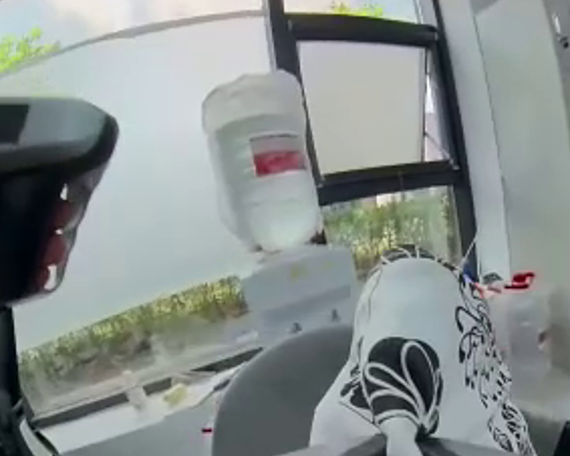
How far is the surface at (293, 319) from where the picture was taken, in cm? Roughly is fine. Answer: 78 centimeters
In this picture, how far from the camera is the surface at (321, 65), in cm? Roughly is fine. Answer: 150 centimeters
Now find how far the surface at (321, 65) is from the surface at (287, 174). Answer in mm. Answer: 966 millimeters
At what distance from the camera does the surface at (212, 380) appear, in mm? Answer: 1245 millimeters
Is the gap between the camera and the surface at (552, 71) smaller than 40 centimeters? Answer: nope
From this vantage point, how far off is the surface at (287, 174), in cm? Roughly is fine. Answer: 82 centimeters
